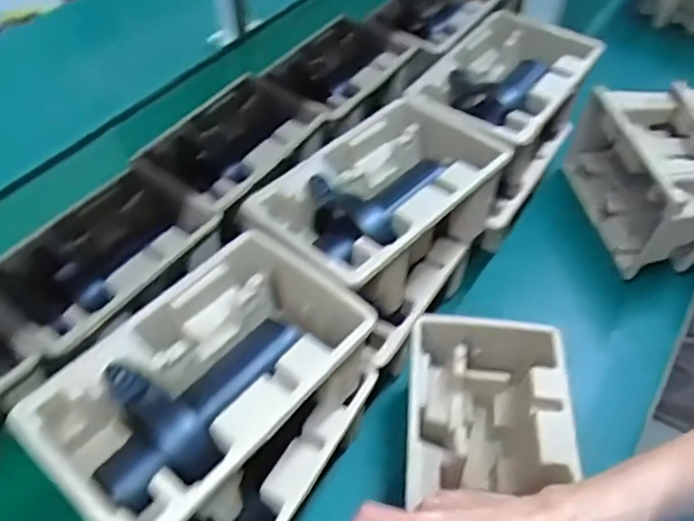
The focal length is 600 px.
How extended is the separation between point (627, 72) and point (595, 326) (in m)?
0.678

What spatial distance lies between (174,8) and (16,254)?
0.633m

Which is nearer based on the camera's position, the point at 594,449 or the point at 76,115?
the point at 594,449

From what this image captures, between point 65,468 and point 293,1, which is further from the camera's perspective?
point 293,1

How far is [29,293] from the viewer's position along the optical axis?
634 millimetres

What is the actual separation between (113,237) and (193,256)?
3.82 inches

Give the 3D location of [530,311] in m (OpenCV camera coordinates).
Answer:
(0.224, 0.061, 0.719)

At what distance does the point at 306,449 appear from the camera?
510 millimetres

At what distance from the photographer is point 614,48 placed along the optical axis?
1.116 metres

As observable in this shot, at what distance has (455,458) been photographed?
1.674ft

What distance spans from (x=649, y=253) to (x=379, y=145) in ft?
1.235

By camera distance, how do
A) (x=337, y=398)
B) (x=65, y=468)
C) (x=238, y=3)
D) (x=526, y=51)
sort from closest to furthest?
1. (x=65, y=468)
2. (x=337, y=398)
3. (x=526, y=51)
4. (x=238, y=3)

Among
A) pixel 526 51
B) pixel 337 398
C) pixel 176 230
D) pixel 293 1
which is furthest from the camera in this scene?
pixel 293 1

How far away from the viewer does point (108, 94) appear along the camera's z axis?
1.182 metres

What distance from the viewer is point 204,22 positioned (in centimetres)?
104.0

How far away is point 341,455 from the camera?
0.602m

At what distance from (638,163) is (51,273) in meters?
0.694

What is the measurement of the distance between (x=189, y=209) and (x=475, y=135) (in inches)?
13.07

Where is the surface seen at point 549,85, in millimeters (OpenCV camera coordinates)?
(224, -194, 654)

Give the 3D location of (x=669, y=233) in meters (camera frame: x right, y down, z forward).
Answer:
(0.388, -0.032, 0.704)

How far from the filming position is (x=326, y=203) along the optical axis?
1.847 feet

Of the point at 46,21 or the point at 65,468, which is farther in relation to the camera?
the point at 46,21

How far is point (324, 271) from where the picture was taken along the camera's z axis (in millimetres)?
485
